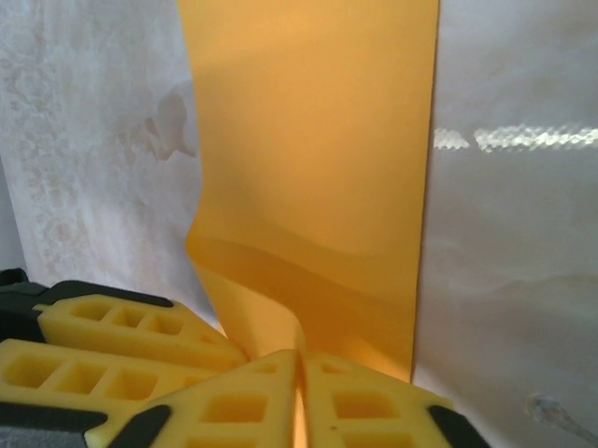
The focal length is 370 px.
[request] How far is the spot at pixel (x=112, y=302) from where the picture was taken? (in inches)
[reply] I'd estimate 4.8 in.
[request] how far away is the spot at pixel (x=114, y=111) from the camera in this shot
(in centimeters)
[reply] The spot at pixel (x=114, y=111) sits about 19.6 cm away.
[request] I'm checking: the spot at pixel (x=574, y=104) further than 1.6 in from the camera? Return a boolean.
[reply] true
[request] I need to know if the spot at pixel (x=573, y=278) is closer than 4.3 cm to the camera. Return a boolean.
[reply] false
